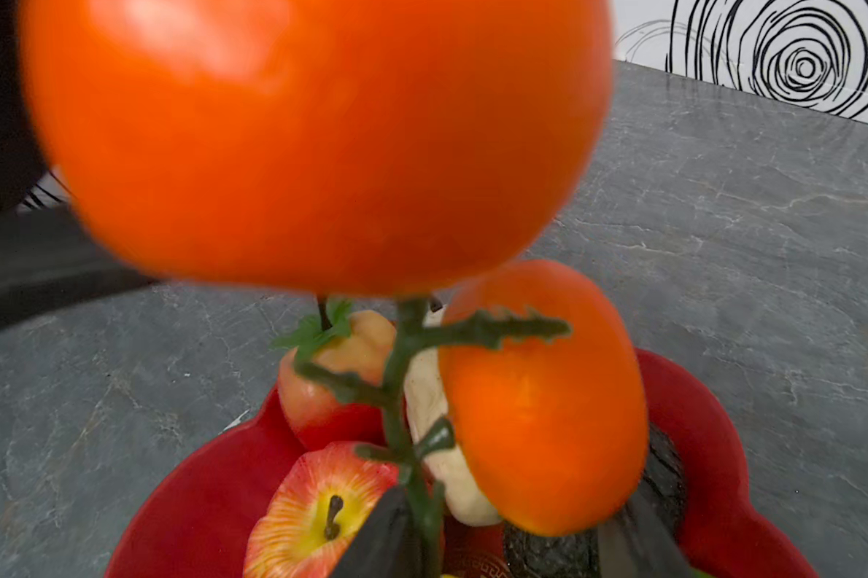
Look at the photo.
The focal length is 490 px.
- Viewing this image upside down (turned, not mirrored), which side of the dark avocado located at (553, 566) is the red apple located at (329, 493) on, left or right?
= right
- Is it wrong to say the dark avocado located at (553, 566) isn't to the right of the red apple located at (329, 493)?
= yes
